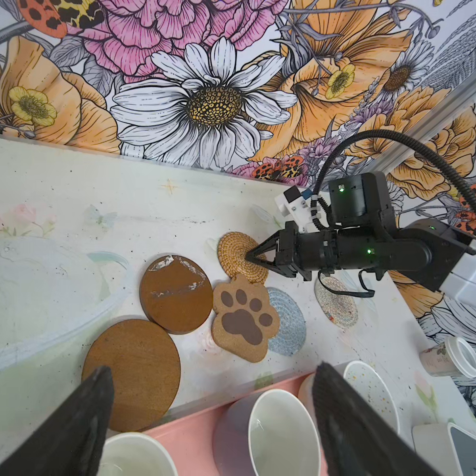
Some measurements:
If you reflected this image in a mirror held along its side edge, would the reflection show the small brown disc located at x=133, y=348 to the left or right of the small white paper cup located at x=450, y=359? right
In photo terms, if a rope tied to the small white paper cup located at x=450, y=359 is pulled leftwards, does the small white paper cup located at x=450, y=359 move toward the centre or away from the centre? toward the centre
